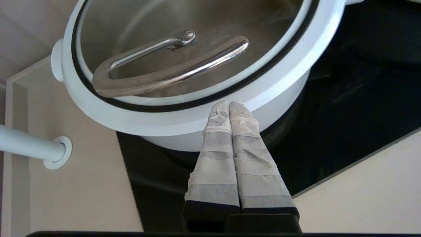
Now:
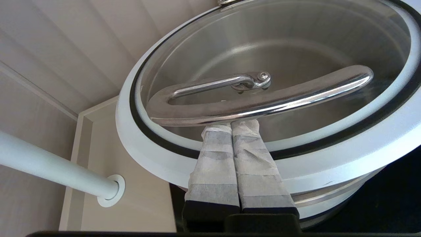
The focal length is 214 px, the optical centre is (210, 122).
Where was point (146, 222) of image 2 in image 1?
[98, 175]
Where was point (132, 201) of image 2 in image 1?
[81, 159]
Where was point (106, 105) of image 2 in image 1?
[38, 67]
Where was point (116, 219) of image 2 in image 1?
[67, 179]
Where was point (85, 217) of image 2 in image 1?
[32, 183]
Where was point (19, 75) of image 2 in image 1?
out of view
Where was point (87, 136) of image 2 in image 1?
[22, 103]
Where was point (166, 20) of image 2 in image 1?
out of view
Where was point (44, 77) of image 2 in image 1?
out of view
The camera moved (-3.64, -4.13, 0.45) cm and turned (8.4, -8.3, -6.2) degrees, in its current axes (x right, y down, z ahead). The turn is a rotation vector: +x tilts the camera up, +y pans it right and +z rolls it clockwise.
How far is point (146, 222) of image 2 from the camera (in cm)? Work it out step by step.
In image 1: (98, 175)
Lens distortion: small
Corrected for the turn = (98, 175) rotated by (-8.4, 8.3, 6.2) degrees = (125, 194)
Shift in y = 194 - 222 = -28 px
Pixels from centre = 194 - 122 = 72 px
Depth = (focal length * move down - pixels from centre * move ahead) / shift = (214 * (-4.13) - 72 * 0.45) / (-28) = (-883.82 - 32.4) / (-28) = -916.22 / (-28) = 32.7 cm
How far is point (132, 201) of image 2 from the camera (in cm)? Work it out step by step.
In image 1: (81, 159)
Lens distortion: small
Corrected for the turn = (81, 159) rotated by (-8.4, 8.3, 6.2) degrees = (112, 176)
Shift in y = 176 - 201 = -25 px
Pixels from centre = 176 - 122 = 54 px
Depth = (focal length * move down - pixels from centre * move ahead) / shift = (214 * (-4.13) - 54 * 0.45) / (-25) = (-883.82 - 24.3) / (-25) = -908.12 / (-25) = 36.3 cm
